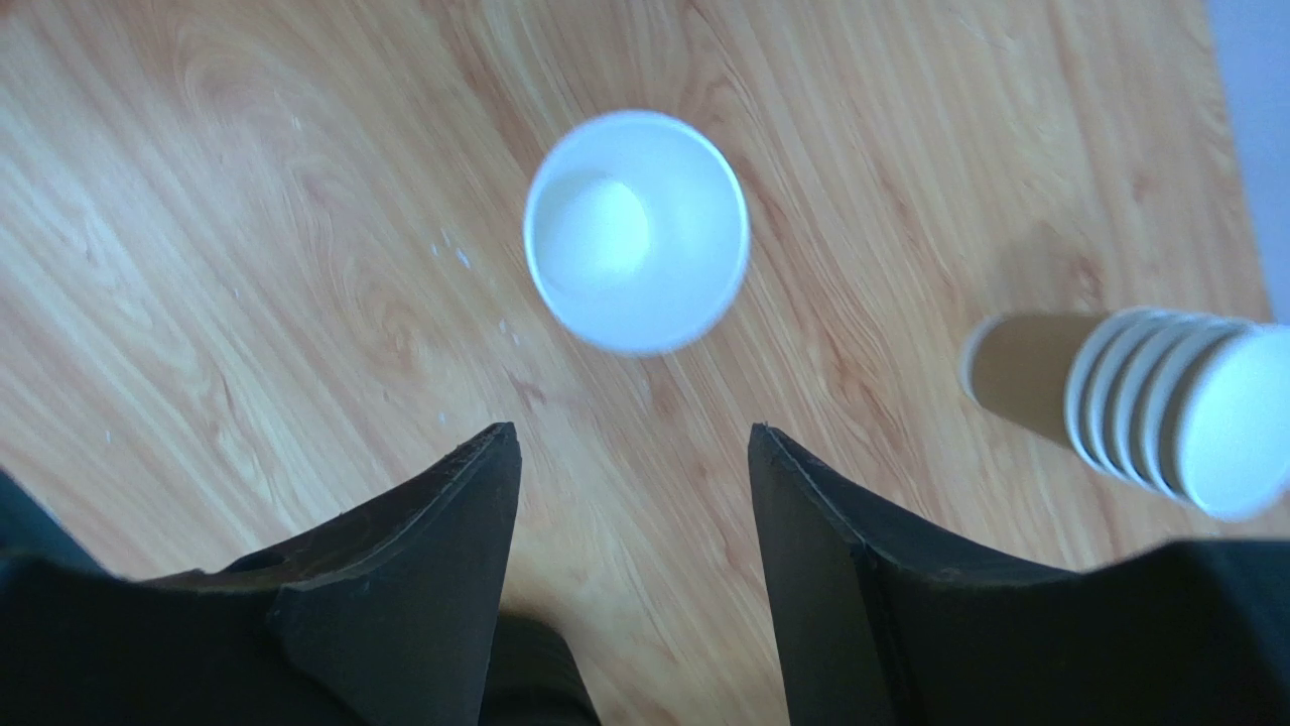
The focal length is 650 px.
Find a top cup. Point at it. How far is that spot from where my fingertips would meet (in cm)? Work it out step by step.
Where the fingertips would meet: at (634, 435), depth: about 14.9 cm
Top cup: at (638, 245), depth: about 33.4 cm
Ahead = object depth - fingertip depth = 33.4 - 14.9 = 18.5 cm
Right of the fingertips: about 0.2 cm
Down from the fingertips: about -7.6 cm
Total distance = sqrt(ahead^2 + right^2 + down^2) = sqrt(18.5^2 + 0.2^2 + (-7.6)^2) = 20.0 cm
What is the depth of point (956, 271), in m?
0.401
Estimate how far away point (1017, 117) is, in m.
0.394
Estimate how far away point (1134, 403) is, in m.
0.297
